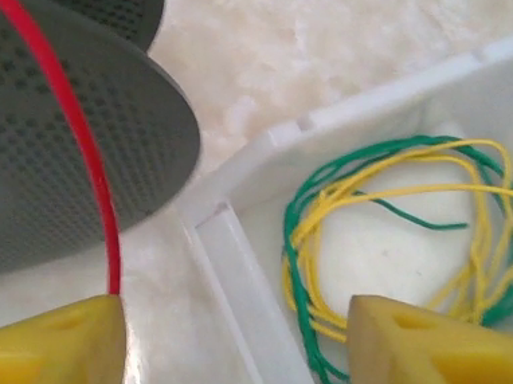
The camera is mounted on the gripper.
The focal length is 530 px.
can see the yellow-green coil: yes
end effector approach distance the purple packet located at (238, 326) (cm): not found
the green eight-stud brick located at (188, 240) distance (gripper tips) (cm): no green eight-stud brick in this image
